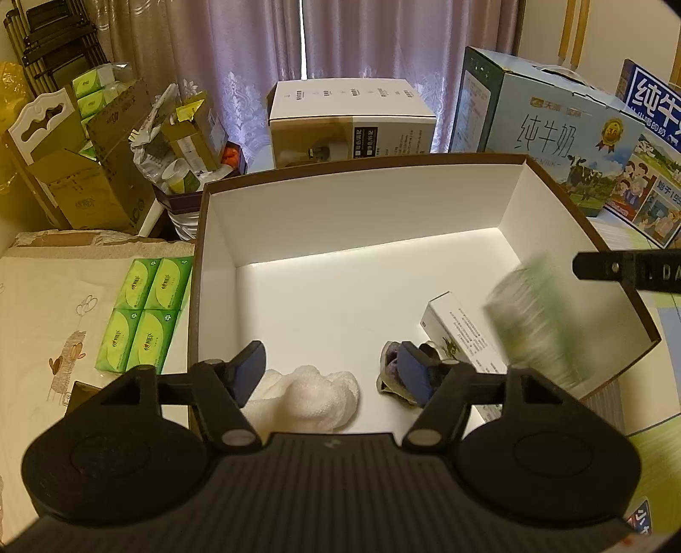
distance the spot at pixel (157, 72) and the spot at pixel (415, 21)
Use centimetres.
112.7
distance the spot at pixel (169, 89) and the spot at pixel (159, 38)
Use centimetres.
56.3
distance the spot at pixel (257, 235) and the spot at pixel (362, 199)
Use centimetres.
11.1
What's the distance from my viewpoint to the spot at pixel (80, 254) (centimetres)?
75.6
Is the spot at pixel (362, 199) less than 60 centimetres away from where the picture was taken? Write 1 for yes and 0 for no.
1
